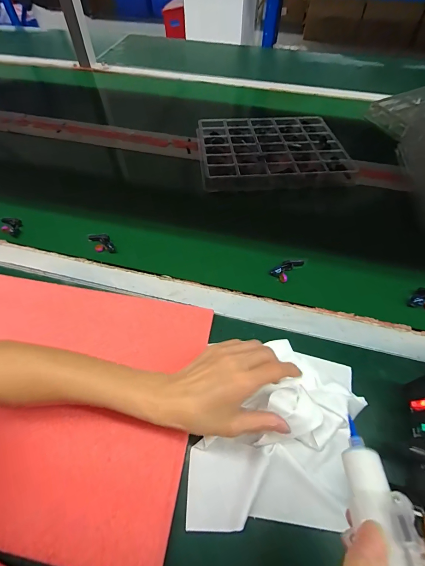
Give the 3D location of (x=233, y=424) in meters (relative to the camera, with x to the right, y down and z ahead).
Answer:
(0.019, 0.122, 0.248)

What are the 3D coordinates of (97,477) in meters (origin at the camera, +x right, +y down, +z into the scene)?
(-0.112, 0.187, 0.278)

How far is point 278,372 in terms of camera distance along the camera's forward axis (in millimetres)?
265

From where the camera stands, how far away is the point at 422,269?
1.420 feet

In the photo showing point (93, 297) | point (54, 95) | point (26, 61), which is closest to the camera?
point (93, 297)

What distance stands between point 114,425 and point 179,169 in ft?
3.519

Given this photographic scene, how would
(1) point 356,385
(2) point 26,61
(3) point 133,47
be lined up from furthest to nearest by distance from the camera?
(3) point 133,47 > (2) point 26,61 > (1) point 356,385

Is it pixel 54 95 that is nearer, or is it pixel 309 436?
pixel 309 436

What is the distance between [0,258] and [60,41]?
117.5 centimetres

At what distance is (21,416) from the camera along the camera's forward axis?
12.00 inches

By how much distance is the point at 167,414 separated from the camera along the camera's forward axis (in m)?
0.245

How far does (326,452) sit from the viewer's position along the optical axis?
11.43 inches

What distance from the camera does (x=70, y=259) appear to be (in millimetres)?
431

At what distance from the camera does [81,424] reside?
0.979ft

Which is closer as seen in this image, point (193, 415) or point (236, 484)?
point (193, 415)

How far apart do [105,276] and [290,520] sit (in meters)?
0.356

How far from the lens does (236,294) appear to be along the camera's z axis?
39.9cm

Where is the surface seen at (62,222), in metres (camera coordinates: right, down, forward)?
(-0.268, -0.109, 0.491)

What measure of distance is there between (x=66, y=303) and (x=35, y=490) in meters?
0.203

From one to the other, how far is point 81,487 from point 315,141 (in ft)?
2.240

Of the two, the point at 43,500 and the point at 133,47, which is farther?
the point at 133,47

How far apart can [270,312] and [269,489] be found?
192mm

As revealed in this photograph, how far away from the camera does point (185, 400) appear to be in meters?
0.248
